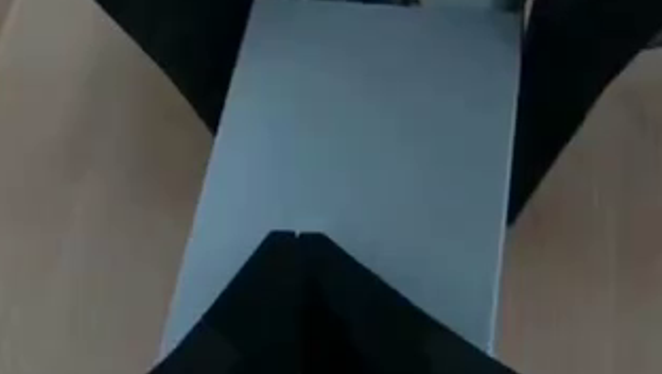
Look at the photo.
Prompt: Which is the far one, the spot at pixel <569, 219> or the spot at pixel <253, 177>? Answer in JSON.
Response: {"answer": "spot at pixel <569, 219>"}

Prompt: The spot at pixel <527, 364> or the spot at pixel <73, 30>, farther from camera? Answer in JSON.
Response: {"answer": "spot at pixel <73, 30>"}

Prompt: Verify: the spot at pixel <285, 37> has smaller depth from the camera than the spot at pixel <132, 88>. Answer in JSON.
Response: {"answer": true}

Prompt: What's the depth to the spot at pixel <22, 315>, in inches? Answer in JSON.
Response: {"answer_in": 6.3}

